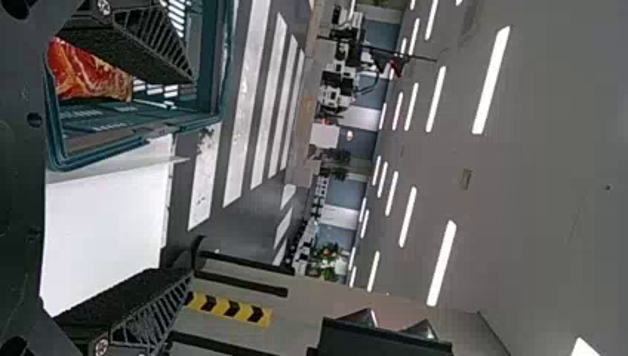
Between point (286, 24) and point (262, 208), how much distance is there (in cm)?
274.3

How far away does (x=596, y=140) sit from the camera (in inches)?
82.12

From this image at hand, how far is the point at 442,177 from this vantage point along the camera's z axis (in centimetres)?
502.4

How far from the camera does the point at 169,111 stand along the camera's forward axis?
45.8 centimetres

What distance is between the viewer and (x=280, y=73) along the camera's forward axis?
455.8 cm

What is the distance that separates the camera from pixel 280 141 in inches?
218.69

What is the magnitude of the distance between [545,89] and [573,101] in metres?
0.427

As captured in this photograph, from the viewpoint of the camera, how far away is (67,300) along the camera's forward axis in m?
0.464

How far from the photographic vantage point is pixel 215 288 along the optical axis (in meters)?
2.665

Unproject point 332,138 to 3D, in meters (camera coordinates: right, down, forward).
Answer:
(0.517, -1.066, 9.082)

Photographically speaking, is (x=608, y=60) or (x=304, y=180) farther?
(x=304, y=180)

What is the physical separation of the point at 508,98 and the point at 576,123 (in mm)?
1197

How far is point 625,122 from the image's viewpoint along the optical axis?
189.3 centimetres

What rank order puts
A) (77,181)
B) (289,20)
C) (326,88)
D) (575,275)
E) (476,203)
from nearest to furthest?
(77,181), (575,275), (476,203), (289,20), (326,88)

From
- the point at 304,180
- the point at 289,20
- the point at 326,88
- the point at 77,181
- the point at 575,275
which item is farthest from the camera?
the point at 326,88

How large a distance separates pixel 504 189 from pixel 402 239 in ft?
12.393

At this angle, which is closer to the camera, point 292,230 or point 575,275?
point 575,275

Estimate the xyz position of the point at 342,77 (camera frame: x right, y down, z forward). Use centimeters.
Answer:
(84.4, -290.3, 945.3)

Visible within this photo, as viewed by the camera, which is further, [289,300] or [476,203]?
[476,203]

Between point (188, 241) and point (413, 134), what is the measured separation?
20.524 feet

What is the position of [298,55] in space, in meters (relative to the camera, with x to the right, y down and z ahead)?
(-0.276, -2.121, 5.628)

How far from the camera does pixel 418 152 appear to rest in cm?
687.0

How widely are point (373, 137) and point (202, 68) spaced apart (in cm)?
1431.1
